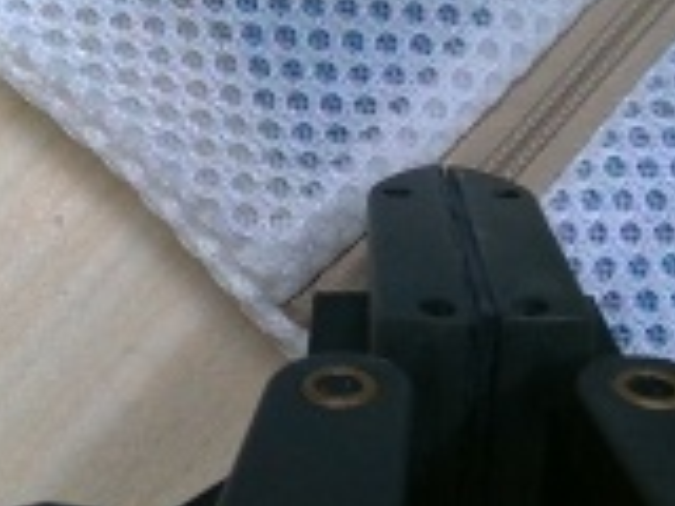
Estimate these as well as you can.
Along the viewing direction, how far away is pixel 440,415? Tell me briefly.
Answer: In camera coordinates, pixel 440,415 has a depth of 7.8 cm.
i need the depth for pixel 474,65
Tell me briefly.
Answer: The image puts pixel 474,65 at a depth of 11.6 cm.
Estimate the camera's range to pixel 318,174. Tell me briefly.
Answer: Pixel 318,174 is at a depth of 10.6 cm.
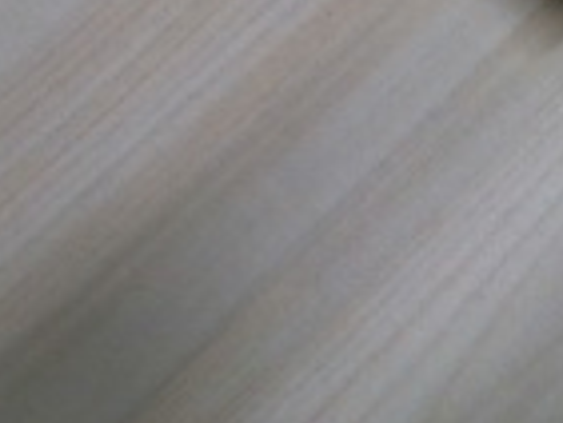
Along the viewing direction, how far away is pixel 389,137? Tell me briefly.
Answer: In camera coordinates, pixel 389,137 has a depth of 16.7 cm.
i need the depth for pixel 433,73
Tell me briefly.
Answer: The image puts pixel 433,73 at a depth of 17.1 cm.
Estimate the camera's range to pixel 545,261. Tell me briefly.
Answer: Pixel 545,261 is at a depth of 17.3 cm.
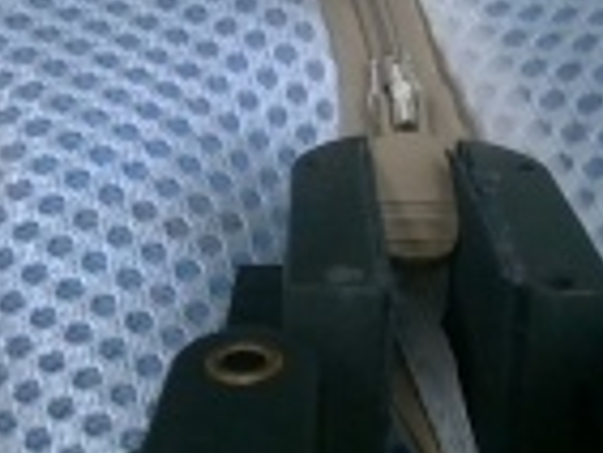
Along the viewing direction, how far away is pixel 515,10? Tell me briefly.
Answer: In camera coordinates, pixel 515,10 has a depth of 12.1 cm.
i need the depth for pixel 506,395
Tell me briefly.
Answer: The image puts pixel 506,395 at a depth of 7.2 cm.
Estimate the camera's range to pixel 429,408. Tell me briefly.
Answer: Pixel 429,408 is at a depth of 9.4 cm.
